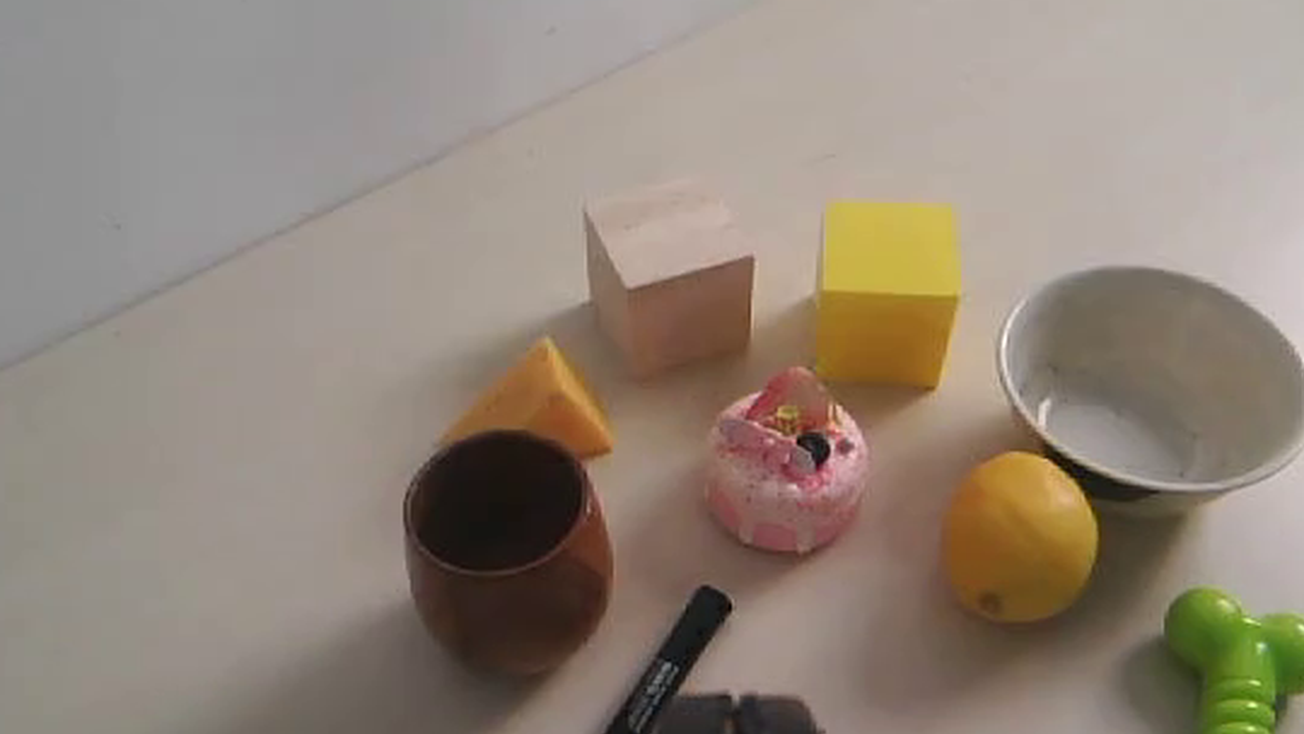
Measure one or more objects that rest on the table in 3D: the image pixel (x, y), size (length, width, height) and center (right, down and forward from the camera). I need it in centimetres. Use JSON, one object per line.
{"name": "yellow ball", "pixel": [1020, 542], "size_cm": [5.2, 5.2, 6.1], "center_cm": [13.9, 7.5, 45.0]}
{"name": "pink toy cake", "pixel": [788, 467], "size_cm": [6.0, 5.6, 5.6], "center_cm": [5.5, 4.7, 48.4]}
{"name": "brown cup", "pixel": [510, 561], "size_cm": [7.4, 6.7, 8.4], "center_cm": [-5.2, 7.6, 44.3]}
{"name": "beige wooden cube", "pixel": [670, 269], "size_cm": [6.5, 6.0, 6.3], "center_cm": [0.6, -3.6, 56.1]}

